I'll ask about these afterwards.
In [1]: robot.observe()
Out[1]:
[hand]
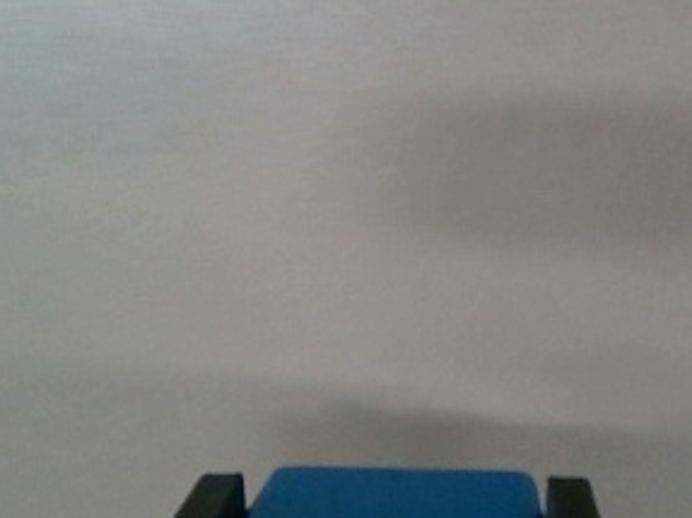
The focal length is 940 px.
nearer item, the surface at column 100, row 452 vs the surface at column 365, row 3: The surface at column 365, row 3.
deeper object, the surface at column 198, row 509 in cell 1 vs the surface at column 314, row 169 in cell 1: The surface at column 314, row 169 in cell 1.
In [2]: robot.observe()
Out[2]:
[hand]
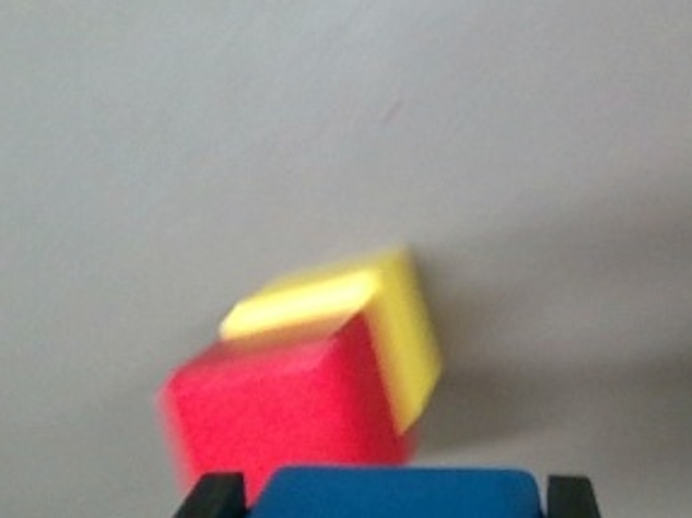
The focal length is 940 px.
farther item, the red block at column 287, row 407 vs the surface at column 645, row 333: The surface at column 645, row 333.
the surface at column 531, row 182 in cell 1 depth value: 18 cm.
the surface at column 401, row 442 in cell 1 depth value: 20 cm.
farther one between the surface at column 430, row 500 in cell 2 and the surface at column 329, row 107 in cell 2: The surface at column 329, row 107 in cell 2.
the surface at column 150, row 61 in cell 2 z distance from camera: 34 cm.
